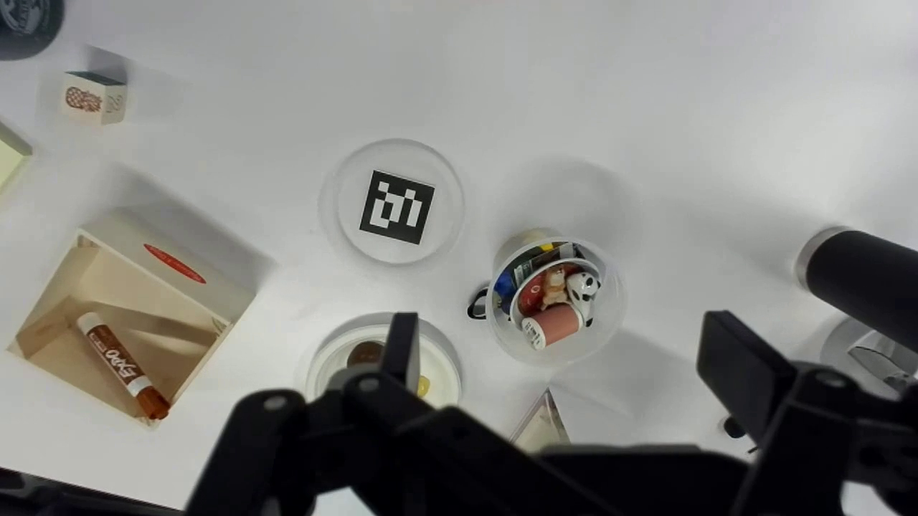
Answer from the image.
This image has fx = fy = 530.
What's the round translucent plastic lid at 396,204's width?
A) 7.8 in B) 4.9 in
B) 4.9 in
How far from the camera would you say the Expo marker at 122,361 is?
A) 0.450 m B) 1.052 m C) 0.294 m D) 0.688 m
A) 0.450 m
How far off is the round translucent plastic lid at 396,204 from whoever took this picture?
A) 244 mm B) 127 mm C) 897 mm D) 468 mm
D) 468 mm
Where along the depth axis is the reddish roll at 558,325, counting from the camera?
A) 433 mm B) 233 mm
A) 433 mm
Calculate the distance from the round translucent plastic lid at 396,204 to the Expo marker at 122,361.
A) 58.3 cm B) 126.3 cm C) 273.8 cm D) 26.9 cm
D) 26.9 cm
